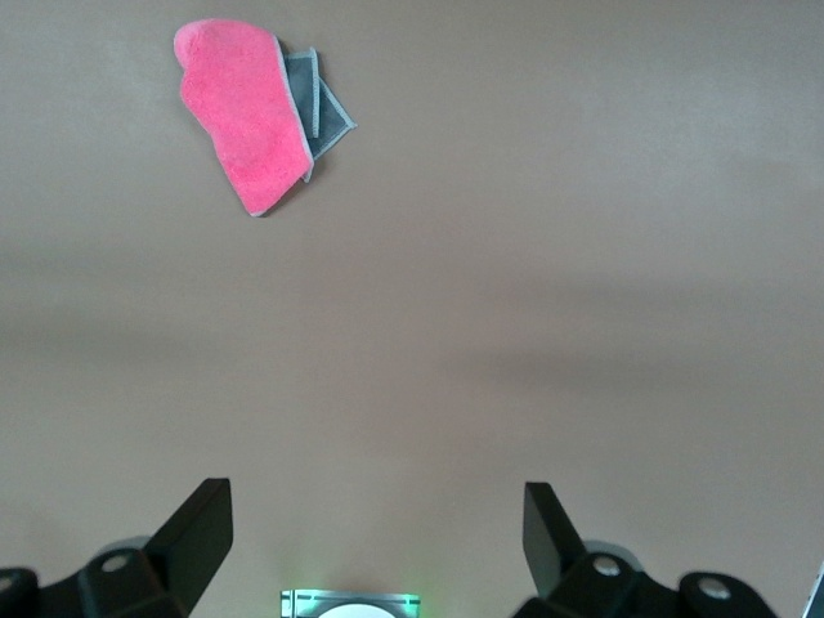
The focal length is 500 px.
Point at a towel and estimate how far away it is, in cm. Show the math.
Location: (247, 115)
Edges: (205, 130), (319, 64)
Span in the image = √((319 - 205)² + (130 - 64)²) = 132 px
Real span ≈ 13.2 cm
Depth = focal length · real span / span in the image = 500 · 13.2 / 132 = 50.0 cm
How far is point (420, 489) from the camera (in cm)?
65.2
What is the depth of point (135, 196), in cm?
53.9
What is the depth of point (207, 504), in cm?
13.1
